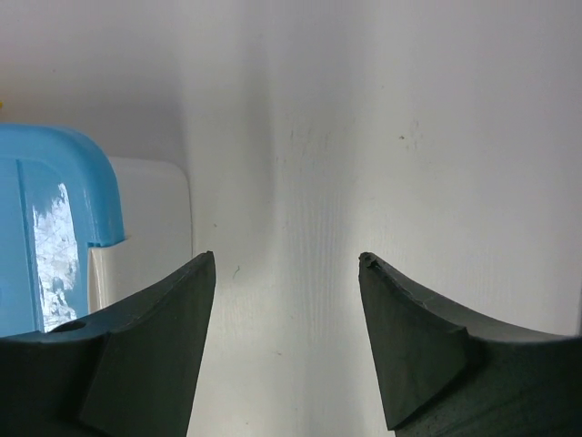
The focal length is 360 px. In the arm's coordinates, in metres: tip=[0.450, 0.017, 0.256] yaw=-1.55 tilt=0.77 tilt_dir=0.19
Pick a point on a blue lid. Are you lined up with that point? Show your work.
Blue lid: pixel (59, 191)
Going straight down, the gripper lands at: (323, 206)
Error right in the picture: about -0.161 m
Error up in the picture: about 0.024 m
Picture right, in the arm's axes = (cos(yaw), sin(yaw)) = (cos(-1.55), sin(-1.55)) = (0.021, -1.000)
Picture up, in the arm's axes = (-sin(yaw), cos(yaw)) = (1.000, 0.021)
Move = error right * picture right + error up * picture up = -0.161 * (0.021, -1.000) + 0.024 * (1.000, 0.021) = (0.021, 0.162) m
Goal = tip + move = (0.450, 0.017) + (0.021, 0.162) = (0.471, 0.179) m
Length of the move = sqrt(0.021^2 + 0.162^2) = 0.163 m
Lined up (within 0.02 m)? 0.163 >= 0.02, so no
